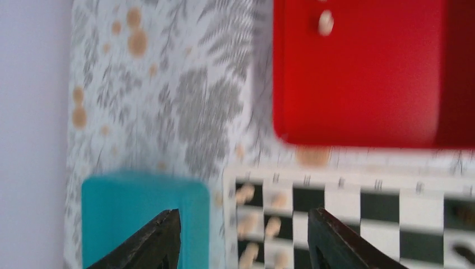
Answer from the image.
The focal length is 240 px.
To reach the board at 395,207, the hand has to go right.
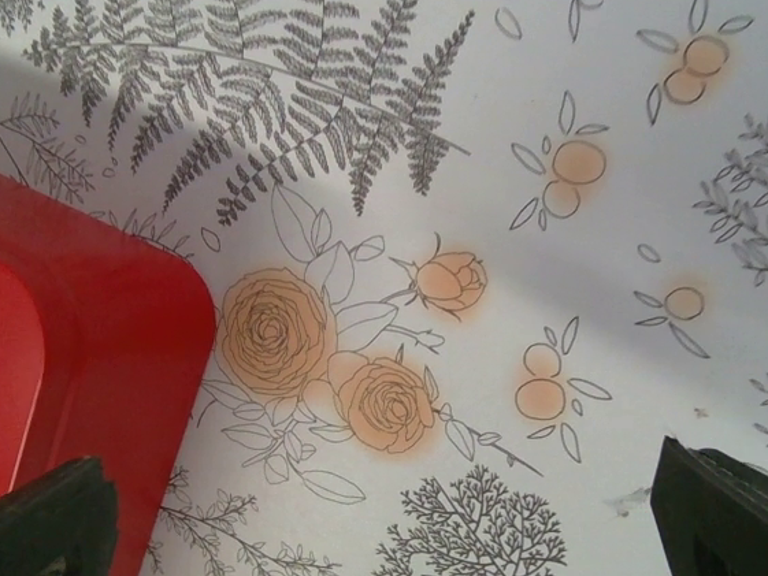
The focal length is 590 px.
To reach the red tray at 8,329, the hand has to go left.
